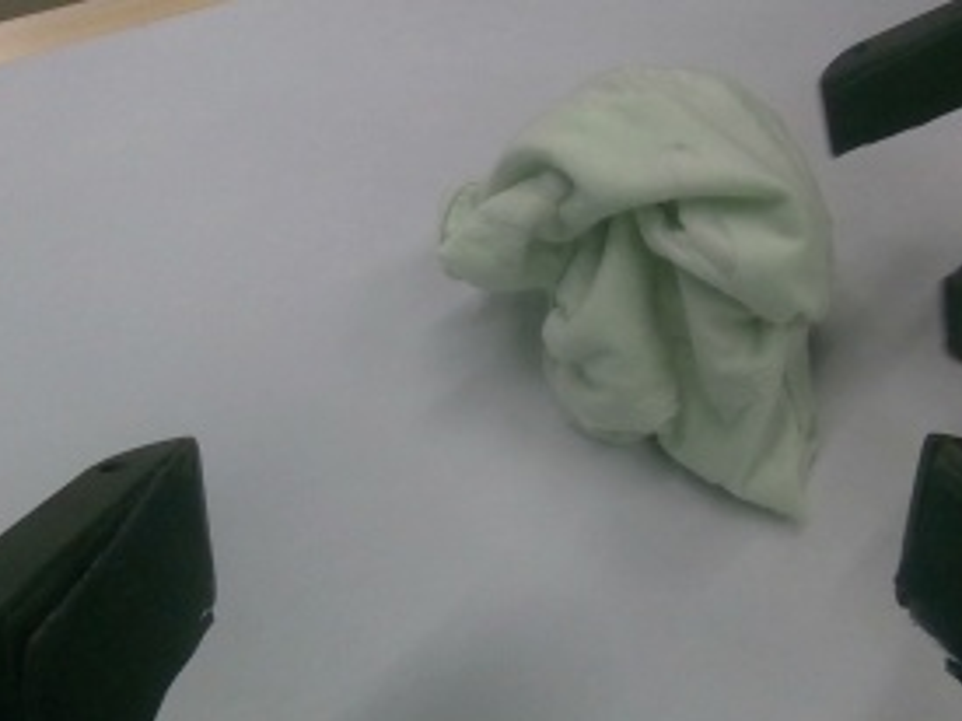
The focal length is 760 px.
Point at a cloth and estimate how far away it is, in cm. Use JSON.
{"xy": [662, 281], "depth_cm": 15.1}
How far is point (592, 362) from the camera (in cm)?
15.9
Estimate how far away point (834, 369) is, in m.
0.20
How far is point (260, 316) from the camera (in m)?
0.20
